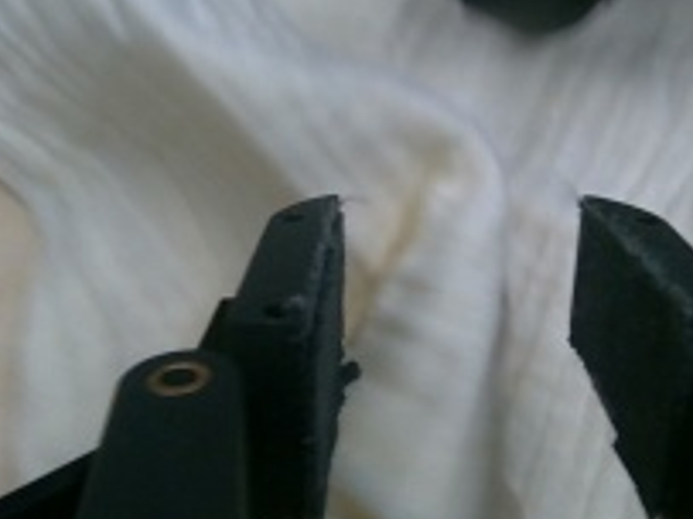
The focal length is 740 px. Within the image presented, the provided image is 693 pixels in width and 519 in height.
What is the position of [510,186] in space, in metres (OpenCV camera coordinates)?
(0.034, -0.015, 0.152)

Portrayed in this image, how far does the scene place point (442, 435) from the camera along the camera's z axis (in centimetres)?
11.1

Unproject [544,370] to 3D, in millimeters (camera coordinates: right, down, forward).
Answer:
(37, 20, 136)

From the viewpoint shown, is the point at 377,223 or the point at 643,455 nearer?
the point at 643,455

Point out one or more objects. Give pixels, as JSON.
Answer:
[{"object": "cloth", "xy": [186, 25]}]

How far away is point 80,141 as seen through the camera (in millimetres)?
156

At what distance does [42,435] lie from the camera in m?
0.133

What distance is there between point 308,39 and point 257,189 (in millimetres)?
46

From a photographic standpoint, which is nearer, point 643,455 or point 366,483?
point 643,455

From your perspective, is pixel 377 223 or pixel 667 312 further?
pixel 377 223

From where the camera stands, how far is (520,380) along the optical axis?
132mm

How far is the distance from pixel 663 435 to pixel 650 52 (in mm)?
121

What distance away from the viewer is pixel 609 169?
15.4 centimetres

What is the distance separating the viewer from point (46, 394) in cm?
13.6

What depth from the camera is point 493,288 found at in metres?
0.127

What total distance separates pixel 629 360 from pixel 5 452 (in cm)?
10.5

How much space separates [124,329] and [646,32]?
0.440 ft

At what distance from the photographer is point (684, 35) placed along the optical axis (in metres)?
0.169
